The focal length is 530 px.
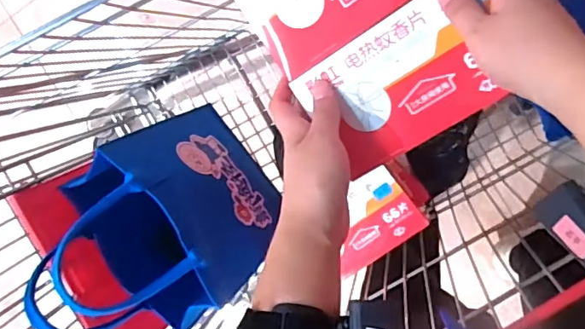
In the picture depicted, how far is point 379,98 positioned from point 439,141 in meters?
0.41

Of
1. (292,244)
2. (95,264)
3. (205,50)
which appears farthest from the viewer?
(205,50)

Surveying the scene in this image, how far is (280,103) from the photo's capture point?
1.549 feet

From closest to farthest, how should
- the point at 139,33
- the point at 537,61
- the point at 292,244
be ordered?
1. the point at 537,61
2. the point at 292,244
3. the point at 139,33

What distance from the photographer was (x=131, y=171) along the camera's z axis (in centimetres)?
63.7

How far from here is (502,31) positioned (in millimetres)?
353

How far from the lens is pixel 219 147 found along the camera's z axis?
820 mm

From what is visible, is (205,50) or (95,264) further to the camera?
(205,50)

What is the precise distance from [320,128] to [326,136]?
0.046 feet

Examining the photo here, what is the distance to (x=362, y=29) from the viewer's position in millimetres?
440

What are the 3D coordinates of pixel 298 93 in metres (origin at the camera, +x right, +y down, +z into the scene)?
(0.006, -0.064, 0.469)

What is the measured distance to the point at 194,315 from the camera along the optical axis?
26.87 inches

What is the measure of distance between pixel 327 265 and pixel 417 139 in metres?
0.14

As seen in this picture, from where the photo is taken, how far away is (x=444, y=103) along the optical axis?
440 mm

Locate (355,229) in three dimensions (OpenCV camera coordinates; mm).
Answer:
(87, 91, 746)

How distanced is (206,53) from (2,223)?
1.405 ft

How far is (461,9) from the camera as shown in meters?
0.39

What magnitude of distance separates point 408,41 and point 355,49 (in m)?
0.04

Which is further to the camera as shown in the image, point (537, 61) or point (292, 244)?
point (292, 244)

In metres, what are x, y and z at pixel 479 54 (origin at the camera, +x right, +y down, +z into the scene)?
(0.128, -0.075, 0.362)

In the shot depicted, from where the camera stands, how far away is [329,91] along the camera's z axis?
0.45 m

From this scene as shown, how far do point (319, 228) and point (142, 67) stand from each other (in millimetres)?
516

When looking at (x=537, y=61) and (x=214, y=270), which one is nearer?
(x=537, y=61)
